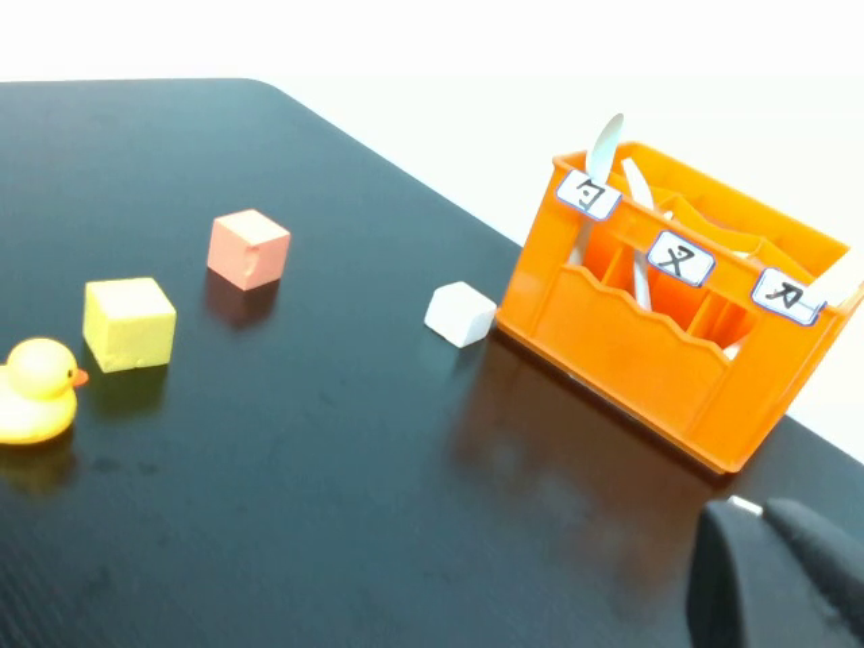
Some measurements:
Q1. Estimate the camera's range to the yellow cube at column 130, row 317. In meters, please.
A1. 0.429 meters

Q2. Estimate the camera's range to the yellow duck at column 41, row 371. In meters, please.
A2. 0.376 meters

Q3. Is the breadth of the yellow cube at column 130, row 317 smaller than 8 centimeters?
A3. Yes

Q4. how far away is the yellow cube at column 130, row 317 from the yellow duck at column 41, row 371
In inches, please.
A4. 2.5 inches

